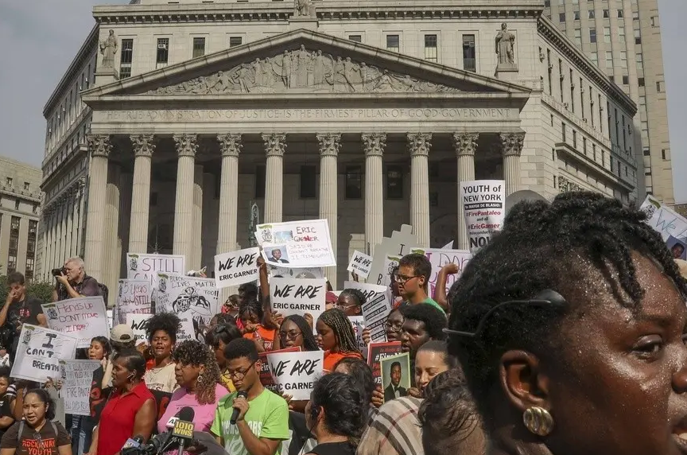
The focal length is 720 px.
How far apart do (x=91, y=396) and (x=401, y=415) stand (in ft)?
22.9

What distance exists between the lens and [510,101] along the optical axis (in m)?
42.2

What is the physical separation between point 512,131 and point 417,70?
21.8 feet

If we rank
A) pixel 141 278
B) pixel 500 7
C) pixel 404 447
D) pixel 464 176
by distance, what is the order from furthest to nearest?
pixel 500 7, pixel 464 176, pixel 141 278, pixel 404 447

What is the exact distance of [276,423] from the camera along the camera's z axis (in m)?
6.07

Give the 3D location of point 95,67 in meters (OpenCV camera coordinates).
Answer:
(-21.55, -13.90, 63.14)

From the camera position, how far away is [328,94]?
4262 centimetres

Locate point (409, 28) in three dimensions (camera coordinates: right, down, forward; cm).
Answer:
(504, -1509, 5442)

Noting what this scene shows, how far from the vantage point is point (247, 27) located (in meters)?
55.3

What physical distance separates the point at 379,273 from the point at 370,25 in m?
43.1

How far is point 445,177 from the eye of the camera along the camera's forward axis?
50.4 metres

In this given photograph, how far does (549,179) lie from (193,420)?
155 feet

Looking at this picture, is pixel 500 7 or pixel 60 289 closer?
pixel 60 289

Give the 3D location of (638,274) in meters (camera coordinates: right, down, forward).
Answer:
(0.67, 0.11, 1.61)

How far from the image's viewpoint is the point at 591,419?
60.4 inches

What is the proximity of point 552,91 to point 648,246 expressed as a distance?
6082cm

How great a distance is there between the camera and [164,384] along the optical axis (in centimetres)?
896

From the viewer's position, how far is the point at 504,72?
4626 cm

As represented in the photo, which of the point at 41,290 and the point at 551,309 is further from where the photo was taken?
the point at 41,290

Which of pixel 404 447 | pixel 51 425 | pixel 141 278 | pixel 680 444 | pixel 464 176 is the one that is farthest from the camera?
pixel 464 176

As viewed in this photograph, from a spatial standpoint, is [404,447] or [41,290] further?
[41,290]

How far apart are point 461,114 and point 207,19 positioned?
2347 cm

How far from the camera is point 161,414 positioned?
7.83 metres
